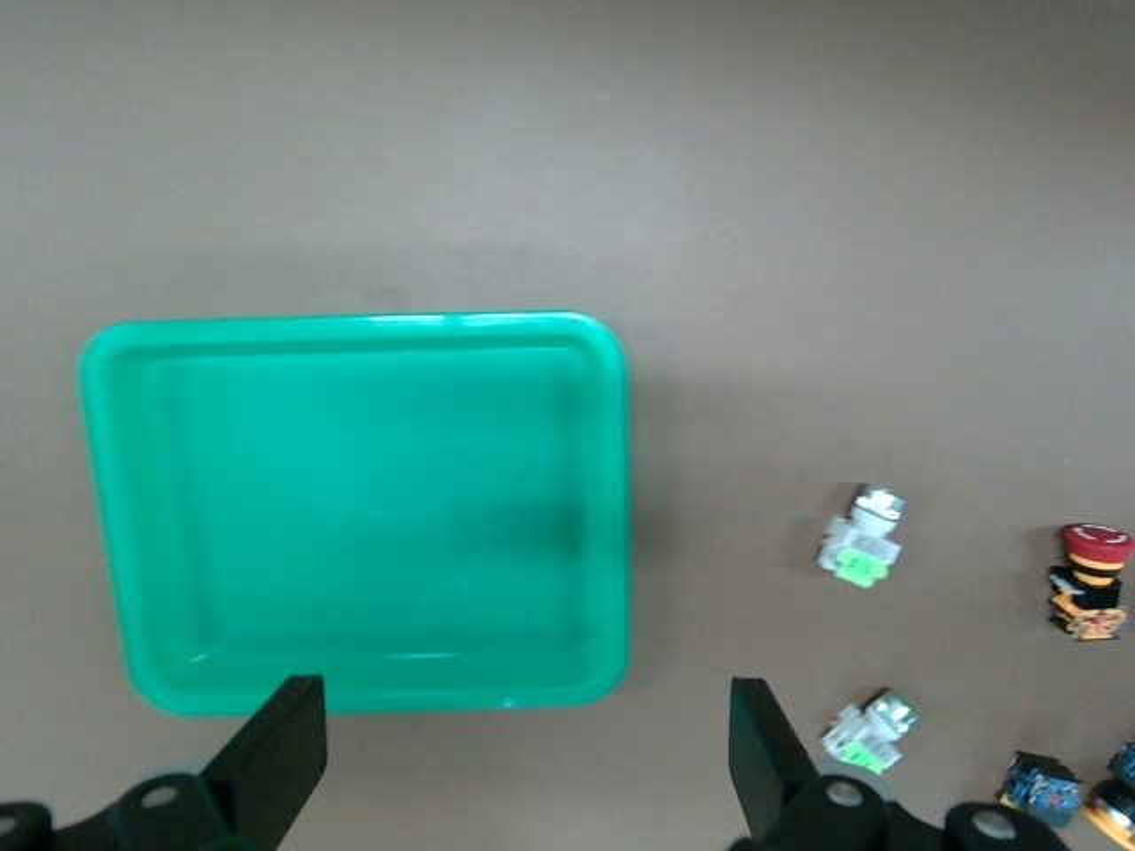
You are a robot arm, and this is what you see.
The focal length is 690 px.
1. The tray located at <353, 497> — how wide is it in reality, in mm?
335 mm
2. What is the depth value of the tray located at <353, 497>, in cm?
46.6 cm
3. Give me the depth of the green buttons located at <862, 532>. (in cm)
45.7 cm
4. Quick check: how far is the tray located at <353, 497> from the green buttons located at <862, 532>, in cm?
34.3 cm
